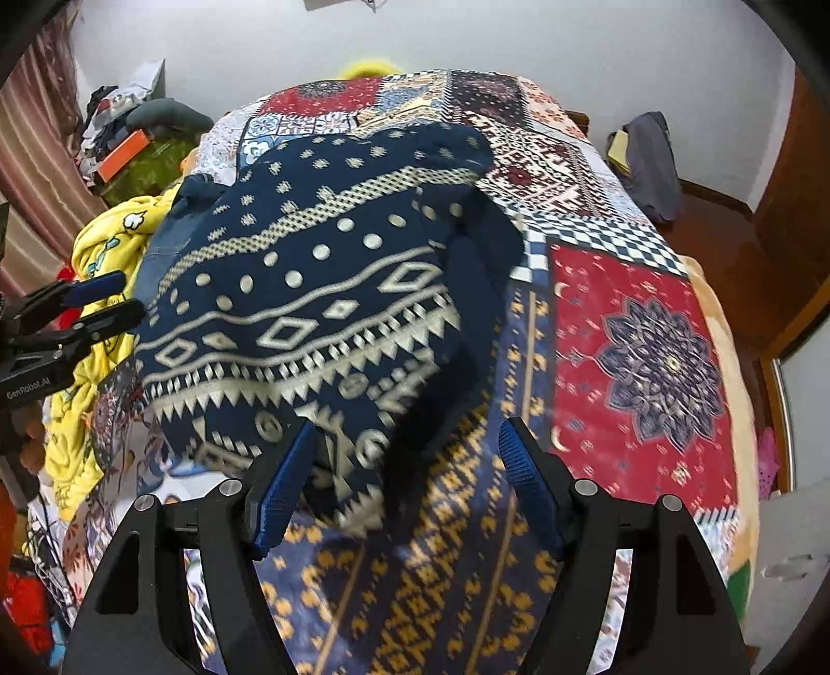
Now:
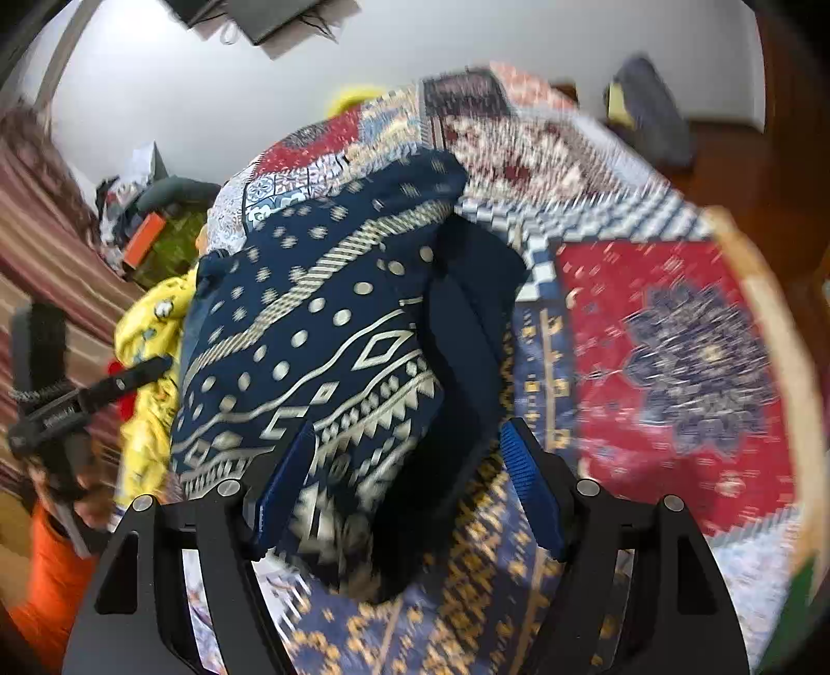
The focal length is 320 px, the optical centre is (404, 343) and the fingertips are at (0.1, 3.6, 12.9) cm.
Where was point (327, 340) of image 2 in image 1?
[351, 259]
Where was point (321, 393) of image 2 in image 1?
[335, 309]
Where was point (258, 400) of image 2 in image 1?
[259, 306]
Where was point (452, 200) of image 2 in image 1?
[479, 174]
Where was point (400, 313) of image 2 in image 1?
[431, 251]
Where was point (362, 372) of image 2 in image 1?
[386, 295]
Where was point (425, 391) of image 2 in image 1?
[451, 323]
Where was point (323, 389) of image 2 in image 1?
[338, 305]
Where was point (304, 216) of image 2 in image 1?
[338, 146]
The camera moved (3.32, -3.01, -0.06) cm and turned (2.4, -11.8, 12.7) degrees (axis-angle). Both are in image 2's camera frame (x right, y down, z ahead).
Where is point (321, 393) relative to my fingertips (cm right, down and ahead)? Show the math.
In image 1: (335, 309)
Lens distortion: small
Corrected for the turn = (335, 309) rotated by (-2.4, 11.8, -12.7) degrees = (397, 331)
Disparity in x = 397 - 321 = 76 px
Pixels from centre = 397 - 404 = -7 px
Depth = (focal length * move right - pixels from centre * move ahead) / disparity = (320 * 3.32 - (-7) * (-0.06)) / 76 = (1062.4 - 0.42) / 76 = 1061.98 / 76 = 14.0 cm
Right of the camera = (x - centre x) * depth / focal length = (321 - 404) * 14.0 / 320 = -3.6 cm
Down from the camera = (y - centre y) * depth / focal length = (393 - 343) * 14.0 / 320 = 2.2 cm
Offset = (right, down, depth) - fingertips = (-3.6, 2.2, 14.0) - (0.1, 3.6, 12.9) = (-3.7, -1.4, 1.1) cm
Between the fingers? maybe
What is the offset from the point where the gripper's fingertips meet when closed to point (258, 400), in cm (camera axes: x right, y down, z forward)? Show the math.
In image 1: (259, 306)
Lens distortion: small
Corrected for the turn = (259, 306) rotated by (-2.4, 11.8, -12.7) degrees = (330, 345)
Disparity in x = 330 - 258 = 72 px
Pixels from centre = 330 - 404 = -74 px
Depth = (focal length * move right - pixels from centre * move ahead) / disparity = (320 * 3.32 - (-74) * (-0.06)) / 72 = (1062.4 - 4.44) / 72 = 1057.96 / 72 = 14.7 cm
Right of the camera: about -7.3 cm
Down from the camera: about 2.8 cm
Offset = (right, down, depth) - fingertips = (-7.3, 2.8, 14.7) - (0.1, 3.6, 12.9) = (-7.4, -0.8, 1.8) cm
Between the fingers? no
